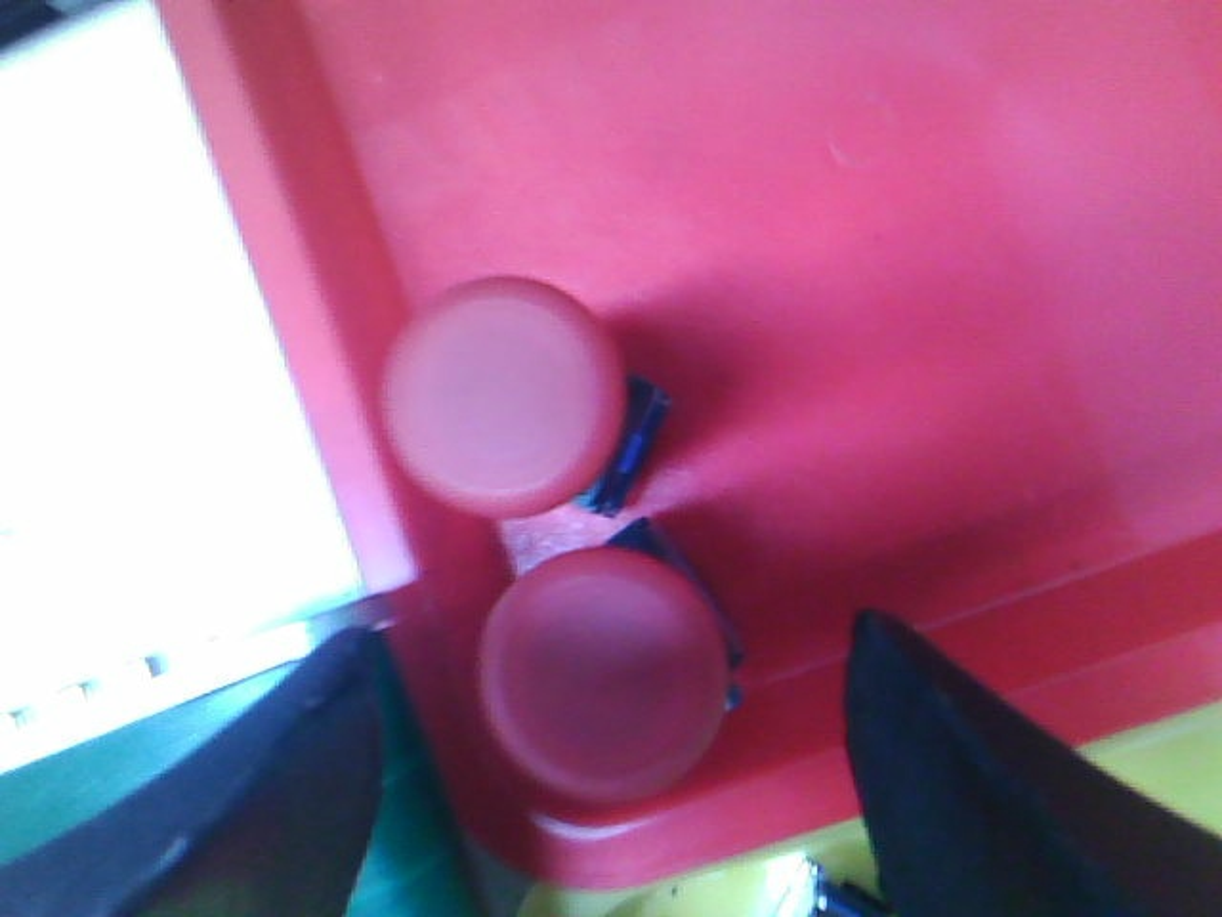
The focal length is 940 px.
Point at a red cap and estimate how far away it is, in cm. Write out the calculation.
Pixel: (506, 377)
Edge pixels: (421, 483), (589, 315)
Size in pixels = √((589 − 421)² + (483 − 315)²) = 238 px
Actual size ≈ 3.6 cm
Distance from the camera = focal length × actual size / size in pixels = 940 × 3.6 / 238 = 14.2 cm
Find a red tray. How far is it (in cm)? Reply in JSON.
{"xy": [902, 239], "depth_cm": 21.1}
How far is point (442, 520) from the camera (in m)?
0.201
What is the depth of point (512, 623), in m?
0.141
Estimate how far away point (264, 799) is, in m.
0.080
